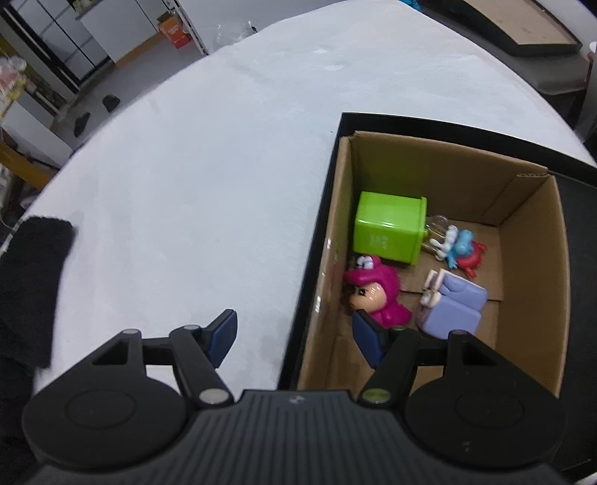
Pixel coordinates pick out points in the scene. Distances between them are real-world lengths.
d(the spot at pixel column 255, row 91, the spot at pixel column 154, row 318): 0.34 metres
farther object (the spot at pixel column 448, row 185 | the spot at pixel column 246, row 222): the spot at pixel column 246, row 222
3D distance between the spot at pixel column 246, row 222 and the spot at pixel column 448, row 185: 0.19 metres
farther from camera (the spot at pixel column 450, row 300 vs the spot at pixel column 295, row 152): the spot at pixel column 295, row 152
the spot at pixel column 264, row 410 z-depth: 0.05 metres
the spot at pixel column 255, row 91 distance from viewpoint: 0.36 metres
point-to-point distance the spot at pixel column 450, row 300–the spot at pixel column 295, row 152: 0.22 metres
